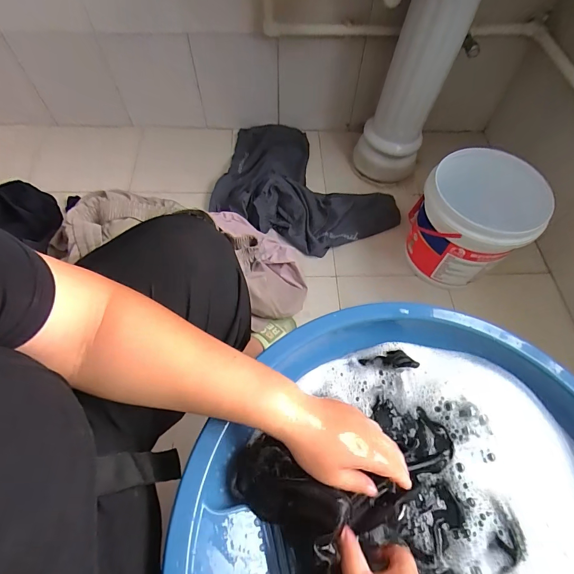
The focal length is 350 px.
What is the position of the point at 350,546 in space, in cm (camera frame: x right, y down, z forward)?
(5.9, 24.2, 32.6)

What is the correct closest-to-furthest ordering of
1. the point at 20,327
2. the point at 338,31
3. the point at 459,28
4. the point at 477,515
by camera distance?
the point at 20,327 → the point at 477,515 → the point at 459,28 → the point at 338,31

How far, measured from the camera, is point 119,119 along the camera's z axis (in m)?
1.25

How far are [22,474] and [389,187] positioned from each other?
1127 mm

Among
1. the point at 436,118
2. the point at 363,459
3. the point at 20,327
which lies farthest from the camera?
the point at 436,118

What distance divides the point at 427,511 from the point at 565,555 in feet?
0.47

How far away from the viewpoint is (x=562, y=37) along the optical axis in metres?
0.93

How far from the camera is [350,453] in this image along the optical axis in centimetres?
32.0

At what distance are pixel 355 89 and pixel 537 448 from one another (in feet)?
3.81

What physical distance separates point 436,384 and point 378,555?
0.648ft

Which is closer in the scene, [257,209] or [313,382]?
[313,382]

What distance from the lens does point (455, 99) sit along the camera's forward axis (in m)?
1.02

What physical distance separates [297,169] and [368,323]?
0.78 metres

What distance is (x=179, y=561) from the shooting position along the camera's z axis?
307mm

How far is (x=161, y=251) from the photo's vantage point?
0.38 m

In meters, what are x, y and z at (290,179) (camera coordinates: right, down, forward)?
(0.010, -0.322, 1.056)

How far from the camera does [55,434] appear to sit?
219 millimetres

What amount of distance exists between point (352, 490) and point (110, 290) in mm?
291

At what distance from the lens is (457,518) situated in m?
0.38

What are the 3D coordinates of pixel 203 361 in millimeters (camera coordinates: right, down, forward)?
(-75, 67, 315)

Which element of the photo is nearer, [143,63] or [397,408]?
[397,408]

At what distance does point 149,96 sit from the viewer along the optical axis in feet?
3.77

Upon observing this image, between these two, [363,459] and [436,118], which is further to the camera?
[436,118]
